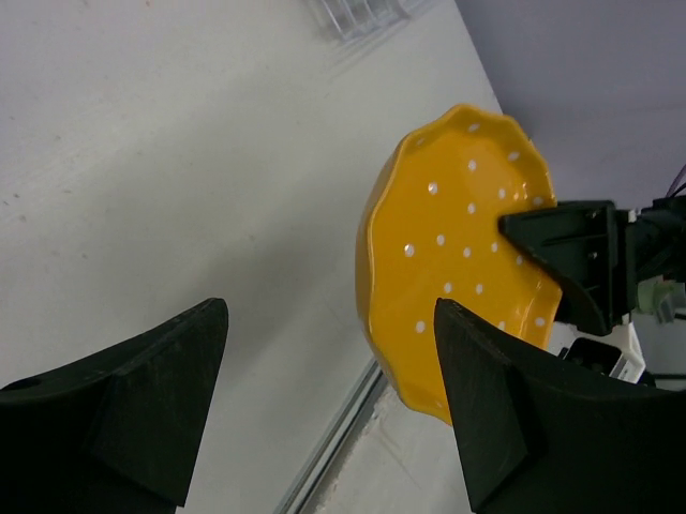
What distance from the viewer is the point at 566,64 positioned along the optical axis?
73.4cm

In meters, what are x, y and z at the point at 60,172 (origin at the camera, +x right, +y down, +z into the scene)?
(-0.209, -0.066, 0.303)

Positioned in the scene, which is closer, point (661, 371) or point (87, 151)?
point (87, 151)

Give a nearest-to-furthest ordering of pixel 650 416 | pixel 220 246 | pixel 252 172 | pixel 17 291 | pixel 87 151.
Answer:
pixel 650 416 < pixel 17 291 < pixel 87 151 < pixel 220 246 < pixel 252 172

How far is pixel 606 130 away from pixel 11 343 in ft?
2.999

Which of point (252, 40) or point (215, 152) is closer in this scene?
point (215, 152)

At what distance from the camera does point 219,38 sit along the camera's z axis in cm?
40.0

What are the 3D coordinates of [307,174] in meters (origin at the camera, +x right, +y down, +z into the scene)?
(-0.043, -0.097, 0.460)

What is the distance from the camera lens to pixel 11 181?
0.283m

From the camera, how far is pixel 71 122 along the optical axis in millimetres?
310

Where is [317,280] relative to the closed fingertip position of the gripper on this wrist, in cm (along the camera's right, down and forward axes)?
(-2.5, 0.2, 30.9)

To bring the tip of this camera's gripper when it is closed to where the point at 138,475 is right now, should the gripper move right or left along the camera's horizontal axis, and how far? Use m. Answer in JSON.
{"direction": "left", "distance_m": 0.038}

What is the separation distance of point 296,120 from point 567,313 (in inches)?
12.90

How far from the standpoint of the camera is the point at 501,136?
26.7 cm

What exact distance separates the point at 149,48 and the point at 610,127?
0.776m

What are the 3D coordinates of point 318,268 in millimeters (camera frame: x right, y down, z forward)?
(-30, 6, 461)

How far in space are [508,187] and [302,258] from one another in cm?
23.0

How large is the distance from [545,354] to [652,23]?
79.7cm

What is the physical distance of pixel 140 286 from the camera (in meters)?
0.334

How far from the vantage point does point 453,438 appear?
0.596 metres

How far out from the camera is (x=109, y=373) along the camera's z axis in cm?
8.2

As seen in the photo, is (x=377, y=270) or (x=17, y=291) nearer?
(x=377, y=270)

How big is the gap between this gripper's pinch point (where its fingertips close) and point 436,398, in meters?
0.125

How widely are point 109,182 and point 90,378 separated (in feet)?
0.964

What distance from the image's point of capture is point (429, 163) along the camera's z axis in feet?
0.802

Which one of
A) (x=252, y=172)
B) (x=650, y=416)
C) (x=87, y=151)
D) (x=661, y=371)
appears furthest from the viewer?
(x=661, y=371)

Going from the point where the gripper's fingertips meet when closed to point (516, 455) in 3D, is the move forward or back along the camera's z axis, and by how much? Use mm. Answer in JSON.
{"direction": "back", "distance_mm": 70}
